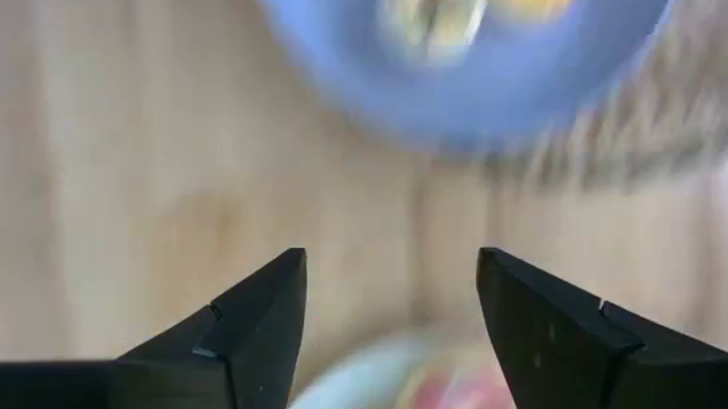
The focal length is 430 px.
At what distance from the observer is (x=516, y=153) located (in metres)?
0.224

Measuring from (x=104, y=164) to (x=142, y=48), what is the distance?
0.194ft

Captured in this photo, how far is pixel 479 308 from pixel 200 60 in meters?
0.191

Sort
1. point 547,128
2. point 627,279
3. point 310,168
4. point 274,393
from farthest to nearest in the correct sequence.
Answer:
point 627,279 > point 310,168 > point 547,128 > point 274,393

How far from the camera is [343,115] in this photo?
217 millimetres

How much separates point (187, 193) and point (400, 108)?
0.113m

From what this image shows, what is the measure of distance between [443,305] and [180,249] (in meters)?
0.139

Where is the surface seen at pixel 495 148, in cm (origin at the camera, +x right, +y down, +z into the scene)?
(6.7, -2.9, 22.2)

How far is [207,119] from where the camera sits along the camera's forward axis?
0.211m

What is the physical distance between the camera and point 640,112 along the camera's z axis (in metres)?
0.227

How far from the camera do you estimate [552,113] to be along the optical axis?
0.656ft

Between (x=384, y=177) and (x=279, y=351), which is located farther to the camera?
(x=384, y=177)

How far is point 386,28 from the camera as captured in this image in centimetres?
18.7

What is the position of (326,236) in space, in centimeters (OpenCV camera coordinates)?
(-1.9, 1.6, 22.3)

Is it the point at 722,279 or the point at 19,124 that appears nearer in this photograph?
the point at 19,124

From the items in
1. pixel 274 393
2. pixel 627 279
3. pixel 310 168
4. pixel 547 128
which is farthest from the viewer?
pixel 627 279

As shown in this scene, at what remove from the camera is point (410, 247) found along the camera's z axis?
0.227 meters

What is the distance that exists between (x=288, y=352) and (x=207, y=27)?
0.581ft

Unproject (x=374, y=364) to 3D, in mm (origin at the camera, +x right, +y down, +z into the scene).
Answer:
(5, 78, 213)

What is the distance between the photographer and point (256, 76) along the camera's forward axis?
211mm

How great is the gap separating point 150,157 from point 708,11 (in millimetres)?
297

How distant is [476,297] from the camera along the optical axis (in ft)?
0.767

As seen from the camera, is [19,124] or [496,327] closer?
[496,327]
